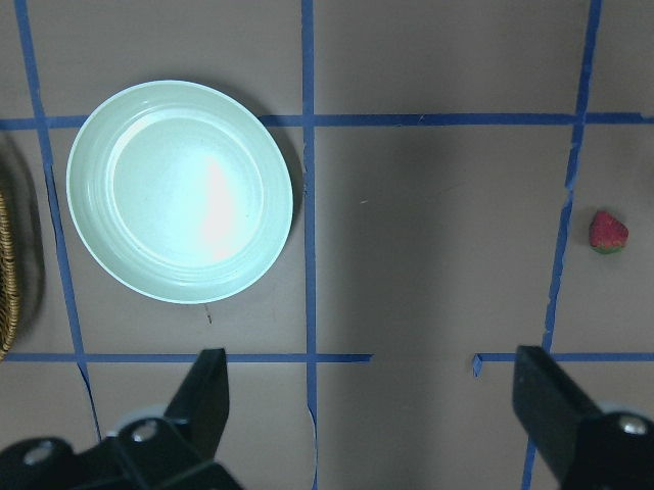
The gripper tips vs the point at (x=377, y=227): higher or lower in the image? Lower
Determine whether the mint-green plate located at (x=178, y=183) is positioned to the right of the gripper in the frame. No
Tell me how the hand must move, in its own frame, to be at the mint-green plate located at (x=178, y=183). Left 16.0 cm, up 3.5 cm and forward 28.3 cm
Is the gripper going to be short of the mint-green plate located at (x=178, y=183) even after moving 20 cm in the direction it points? Yes
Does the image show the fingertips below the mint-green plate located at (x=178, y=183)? Yes
